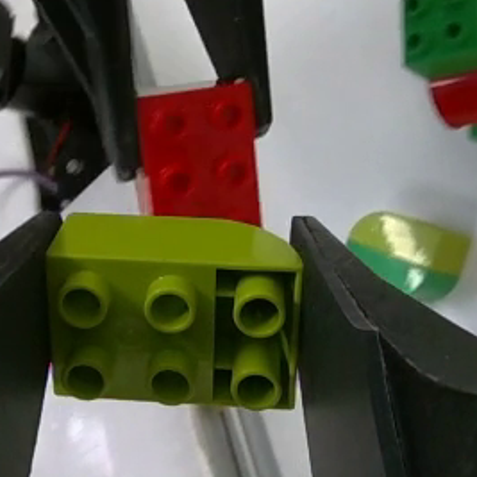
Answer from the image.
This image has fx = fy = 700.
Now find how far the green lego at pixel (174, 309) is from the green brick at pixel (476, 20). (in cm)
18.6 centimetres.
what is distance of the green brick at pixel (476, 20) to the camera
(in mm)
260 millimetres.
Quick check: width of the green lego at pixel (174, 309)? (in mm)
34 millimetres.
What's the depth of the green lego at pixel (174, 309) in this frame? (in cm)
12.7 centimetres.
